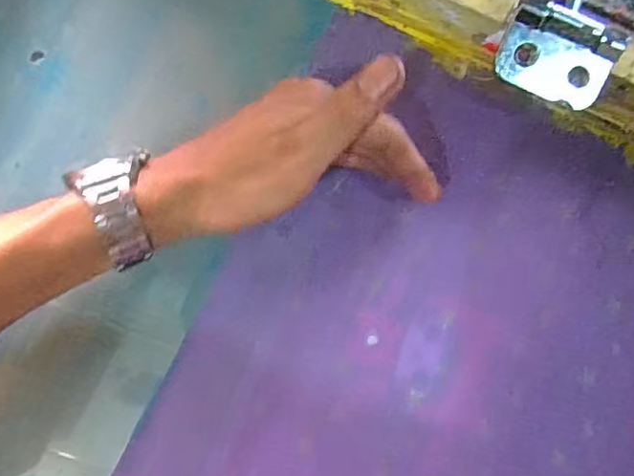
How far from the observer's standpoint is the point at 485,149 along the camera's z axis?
346 mm

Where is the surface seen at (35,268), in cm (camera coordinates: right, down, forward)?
(-12.3, 1.3, 23.3)

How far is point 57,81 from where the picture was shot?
311 millimetres

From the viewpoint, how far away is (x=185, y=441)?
0.965 feet

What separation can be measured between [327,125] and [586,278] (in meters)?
0.21

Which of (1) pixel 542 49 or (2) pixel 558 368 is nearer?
(1) pixel 542 49

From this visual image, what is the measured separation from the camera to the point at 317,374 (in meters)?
0.31

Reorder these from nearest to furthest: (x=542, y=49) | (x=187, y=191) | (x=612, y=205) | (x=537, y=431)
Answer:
(x=187, y=191) < (x=542, y=49) < (x=537, y=431) < (x=612, y=205)

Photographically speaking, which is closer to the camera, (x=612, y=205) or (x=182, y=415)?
(x=182, y=415)

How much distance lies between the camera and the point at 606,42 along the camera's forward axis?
11.47 inches

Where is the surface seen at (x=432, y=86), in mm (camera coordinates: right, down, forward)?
(71, -93, 341)

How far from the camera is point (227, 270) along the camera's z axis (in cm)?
31.0

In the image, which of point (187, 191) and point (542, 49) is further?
point (542, 49)

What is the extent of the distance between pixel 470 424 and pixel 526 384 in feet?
0.14

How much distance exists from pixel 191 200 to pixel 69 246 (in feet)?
0.19

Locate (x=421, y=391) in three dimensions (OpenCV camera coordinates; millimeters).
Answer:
(61, 90, 317)

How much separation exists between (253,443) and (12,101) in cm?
23.6

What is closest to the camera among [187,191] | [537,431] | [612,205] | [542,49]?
[187,191]

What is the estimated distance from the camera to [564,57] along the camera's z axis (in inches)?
11.66

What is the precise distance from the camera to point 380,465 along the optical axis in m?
0.31

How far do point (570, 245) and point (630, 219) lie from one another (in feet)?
0.15

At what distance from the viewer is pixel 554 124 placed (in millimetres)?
352

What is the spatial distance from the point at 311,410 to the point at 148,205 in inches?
5.88
